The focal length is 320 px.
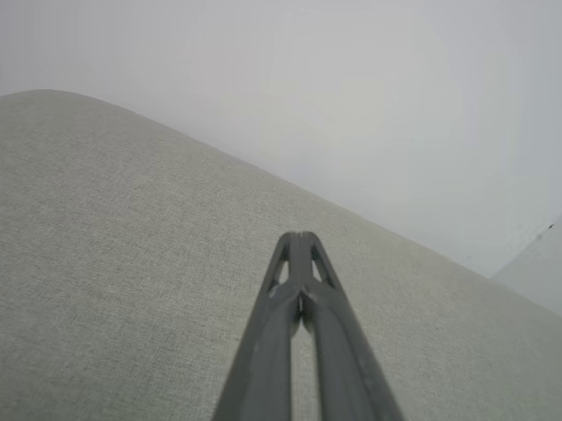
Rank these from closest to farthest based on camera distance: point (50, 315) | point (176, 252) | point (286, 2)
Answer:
point (50, 315) → point (176, 252) → point (286, 2)

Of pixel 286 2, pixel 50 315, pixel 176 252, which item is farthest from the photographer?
pixel 286 2

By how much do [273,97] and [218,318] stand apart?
366 millimetres

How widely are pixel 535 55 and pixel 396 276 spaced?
39.7 centimetres

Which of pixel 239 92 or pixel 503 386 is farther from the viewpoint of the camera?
pixel 239 92

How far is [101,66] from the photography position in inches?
19.07

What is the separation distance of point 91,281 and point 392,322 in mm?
251

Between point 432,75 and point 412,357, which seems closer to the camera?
point 412,357

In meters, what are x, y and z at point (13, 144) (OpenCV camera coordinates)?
(-0.237, -0.059, 0.279)

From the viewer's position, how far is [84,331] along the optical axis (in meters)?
0.19

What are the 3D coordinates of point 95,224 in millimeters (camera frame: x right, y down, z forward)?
(-144, 10, 250)

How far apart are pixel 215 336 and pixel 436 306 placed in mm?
250

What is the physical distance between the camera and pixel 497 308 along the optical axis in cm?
40.7

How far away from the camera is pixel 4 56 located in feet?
1.57

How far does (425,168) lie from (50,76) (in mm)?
642

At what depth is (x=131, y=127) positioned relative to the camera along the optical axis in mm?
384

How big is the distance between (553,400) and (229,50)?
23.08 inches

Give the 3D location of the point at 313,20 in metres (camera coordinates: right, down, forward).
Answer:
(0.045, -0.270, 0.427)

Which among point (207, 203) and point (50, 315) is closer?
point (50, 315)

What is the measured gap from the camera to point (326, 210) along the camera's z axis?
1.362 feet

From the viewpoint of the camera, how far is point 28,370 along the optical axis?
0.544 feet

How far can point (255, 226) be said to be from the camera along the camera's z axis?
326 millimetres

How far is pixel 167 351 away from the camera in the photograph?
20.1cm
